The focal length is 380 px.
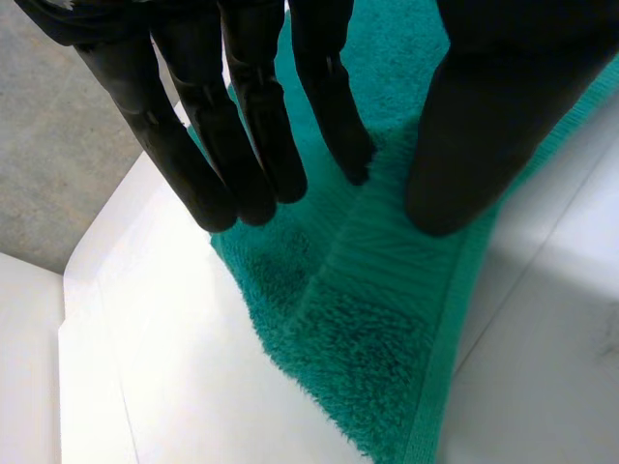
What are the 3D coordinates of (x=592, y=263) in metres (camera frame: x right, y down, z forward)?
(0.089, 0.009, 0.119)

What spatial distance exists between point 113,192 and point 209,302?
392mm

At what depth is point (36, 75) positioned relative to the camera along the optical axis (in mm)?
458

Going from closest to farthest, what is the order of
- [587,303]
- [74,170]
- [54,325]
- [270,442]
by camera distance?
[587,303]
[270,442]
[54,325]
[74,170]

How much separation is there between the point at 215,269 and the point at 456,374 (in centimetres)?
17.4

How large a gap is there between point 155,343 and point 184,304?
3.4cm

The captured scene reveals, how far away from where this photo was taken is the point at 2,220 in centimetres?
49.2

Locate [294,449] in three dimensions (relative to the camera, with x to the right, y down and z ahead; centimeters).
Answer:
(-0.6, 8.6, 15.2)

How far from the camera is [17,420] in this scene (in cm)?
29.0

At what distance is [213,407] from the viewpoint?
0.633 ft

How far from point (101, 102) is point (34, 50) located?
3.35 inches

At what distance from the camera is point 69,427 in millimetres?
288

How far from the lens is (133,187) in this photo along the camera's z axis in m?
0.490

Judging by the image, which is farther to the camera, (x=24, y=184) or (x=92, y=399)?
(x=24, y=184)

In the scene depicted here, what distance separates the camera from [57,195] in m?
0.514

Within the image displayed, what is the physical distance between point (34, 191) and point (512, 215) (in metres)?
0.570

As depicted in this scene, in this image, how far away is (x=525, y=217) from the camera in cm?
13.8

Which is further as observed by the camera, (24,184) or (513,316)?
(24,184)

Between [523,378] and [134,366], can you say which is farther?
[134,366]

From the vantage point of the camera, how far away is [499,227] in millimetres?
142

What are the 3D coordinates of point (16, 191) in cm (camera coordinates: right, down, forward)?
(-38.1, -5.6, 48.8)

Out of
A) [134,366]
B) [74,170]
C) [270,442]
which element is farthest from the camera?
[74,170]

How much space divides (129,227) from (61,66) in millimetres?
233
